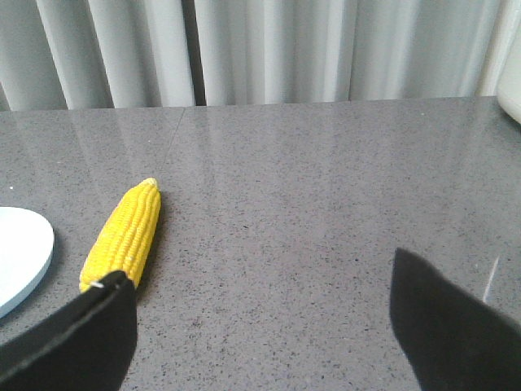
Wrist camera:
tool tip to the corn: 280mm
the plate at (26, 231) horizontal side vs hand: left
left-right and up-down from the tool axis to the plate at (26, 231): left: 258mm and down: 130mm
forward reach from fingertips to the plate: 296mm
